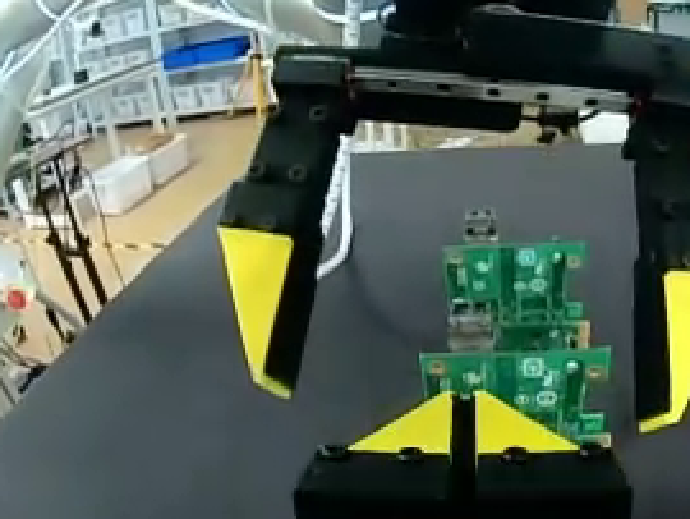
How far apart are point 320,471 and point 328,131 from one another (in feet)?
0.31

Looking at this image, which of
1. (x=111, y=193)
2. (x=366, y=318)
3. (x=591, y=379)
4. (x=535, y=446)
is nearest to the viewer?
(x=535, y=446)

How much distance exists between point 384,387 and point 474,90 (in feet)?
0.90

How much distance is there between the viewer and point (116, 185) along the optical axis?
120.90 inches

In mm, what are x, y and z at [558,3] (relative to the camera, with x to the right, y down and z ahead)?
(59, -74, 134)

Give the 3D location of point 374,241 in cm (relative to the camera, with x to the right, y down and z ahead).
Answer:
(3.1, -1.9, 57.8)

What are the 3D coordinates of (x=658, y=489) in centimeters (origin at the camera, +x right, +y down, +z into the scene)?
(16.6, 13.7, 24.8)

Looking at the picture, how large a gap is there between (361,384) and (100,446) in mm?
212

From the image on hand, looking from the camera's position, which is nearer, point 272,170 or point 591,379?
point 272,170

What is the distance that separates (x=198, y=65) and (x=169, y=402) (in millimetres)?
4612

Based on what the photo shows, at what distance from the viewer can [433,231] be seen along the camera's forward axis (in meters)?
0.58

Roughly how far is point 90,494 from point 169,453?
70 mm

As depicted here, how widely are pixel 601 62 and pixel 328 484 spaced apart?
0.13m

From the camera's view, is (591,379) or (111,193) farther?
(111,193)

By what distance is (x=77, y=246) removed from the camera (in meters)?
1.61

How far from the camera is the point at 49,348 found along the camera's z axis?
192.4 centimetres

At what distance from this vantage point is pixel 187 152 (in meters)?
3.91

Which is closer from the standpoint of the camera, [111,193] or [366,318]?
[366,318]

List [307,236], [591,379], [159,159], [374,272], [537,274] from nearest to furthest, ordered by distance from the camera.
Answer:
[307,236] < [591,379] < [537,274] < [374,272] < [159,159]

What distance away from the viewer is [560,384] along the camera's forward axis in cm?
17.2

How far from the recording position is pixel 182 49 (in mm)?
4547

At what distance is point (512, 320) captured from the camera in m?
0.25

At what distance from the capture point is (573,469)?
75 mm
